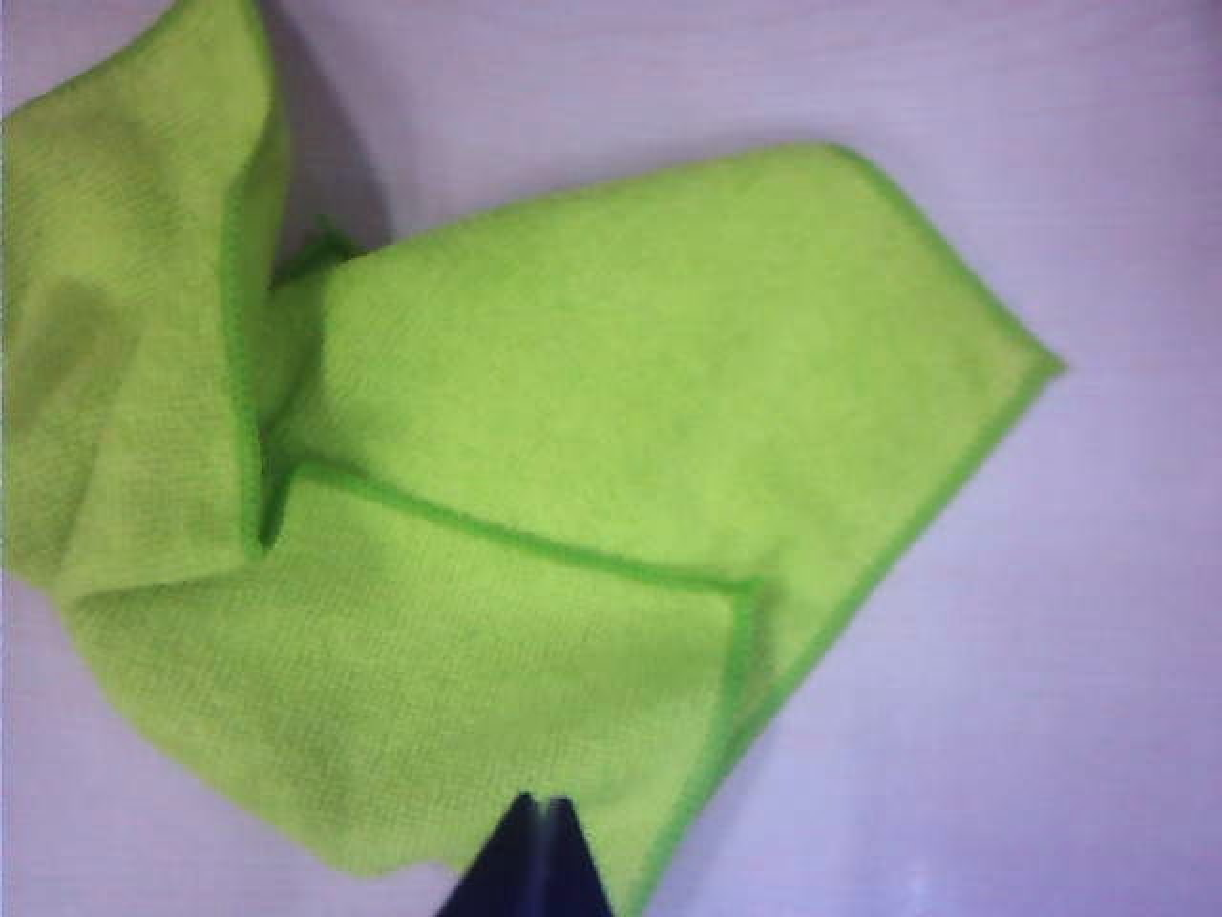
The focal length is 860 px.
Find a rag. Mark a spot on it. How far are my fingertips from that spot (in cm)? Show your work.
Where the fingertips would meet: at (542, 808), depth ≈ 9.5 cm
Rag: at (514, 556), depth ≈ 21.0 cm
Forward = object depth − fingertip depth = 21.0 − 9.5 = 11.5 cm
Right of the fingertips ≈ -1.8 cm
Down from the fingertips ≈ -1.5 cm
Straight-line distance = √(forward² + right² + down²) = √(11.5² + (-1.8)² + (-1.5)²) = 11.7 cm
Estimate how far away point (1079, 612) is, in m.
0.231
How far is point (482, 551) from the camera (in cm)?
20.9
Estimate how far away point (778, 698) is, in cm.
22.5
